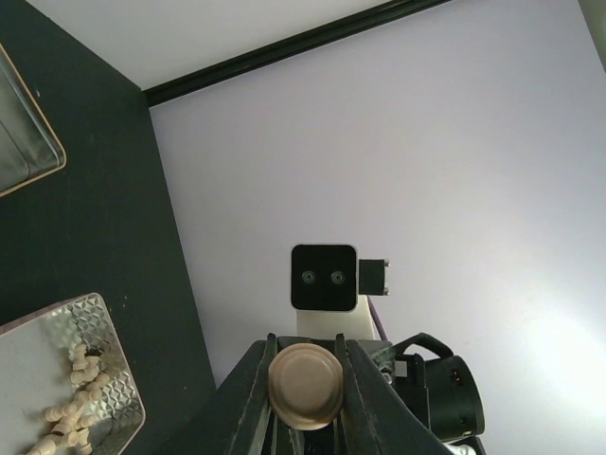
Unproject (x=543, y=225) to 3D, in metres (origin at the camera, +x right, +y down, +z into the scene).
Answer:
(0.489, -0.010, 0.753)

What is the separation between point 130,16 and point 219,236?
0.44m

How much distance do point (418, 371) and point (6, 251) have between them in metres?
0.42

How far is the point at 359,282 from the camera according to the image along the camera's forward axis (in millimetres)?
230

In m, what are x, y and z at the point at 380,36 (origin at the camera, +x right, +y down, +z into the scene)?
(0.169, -0.430, 0.820)

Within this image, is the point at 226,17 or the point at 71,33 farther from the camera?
the point at 226,17

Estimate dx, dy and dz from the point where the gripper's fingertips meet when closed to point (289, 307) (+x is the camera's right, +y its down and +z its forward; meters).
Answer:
(-0.033, 0.132, 0.697)

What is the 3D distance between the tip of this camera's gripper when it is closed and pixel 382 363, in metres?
0.10

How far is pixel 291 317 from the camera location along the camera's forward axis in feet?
2.60

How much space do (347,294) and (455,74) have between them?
2.441ft

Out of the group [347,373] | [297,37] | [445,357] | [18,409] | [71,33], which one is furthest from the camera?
[297,37]

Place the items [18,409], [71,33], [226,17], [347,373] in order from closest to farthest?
[347,373], [18,409], [71,33], [226,17]

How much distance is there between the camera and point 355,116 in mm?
810

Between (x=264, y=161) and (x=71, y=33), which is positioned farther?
(x=264, y=161)

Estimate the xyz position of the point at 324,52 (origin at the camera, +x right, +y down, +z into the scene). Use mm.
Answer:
(45, -398, 829)

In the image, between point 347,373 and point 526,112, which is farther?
point 526,112

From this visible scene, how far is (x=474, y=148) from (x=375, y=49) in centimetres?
30.7

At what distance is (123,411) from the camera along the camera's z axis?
0.45m

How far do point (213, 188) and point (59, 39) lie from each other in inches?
14.82

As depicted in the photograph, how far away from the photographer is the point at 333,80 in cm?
82.2

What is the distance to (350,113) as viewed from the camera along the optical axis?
2.664 ft

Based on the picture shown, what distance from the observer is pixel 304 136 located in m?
0.82

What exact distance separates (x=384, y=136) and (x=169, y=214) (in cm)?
48.6

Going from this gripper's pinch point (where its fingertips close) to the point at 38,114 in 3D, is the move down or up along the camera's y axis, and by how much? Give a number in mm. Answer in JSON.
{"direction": "up", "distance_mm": 164}

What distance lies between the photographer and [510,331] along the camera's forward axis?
743 millimetres

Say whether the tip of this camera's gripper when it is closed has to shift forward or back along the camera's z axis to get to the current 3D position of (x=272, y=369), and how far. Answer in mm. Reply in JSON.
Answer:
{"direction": "back", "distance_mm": 22}

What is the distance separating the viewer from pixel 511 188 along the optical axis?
30.10 inches
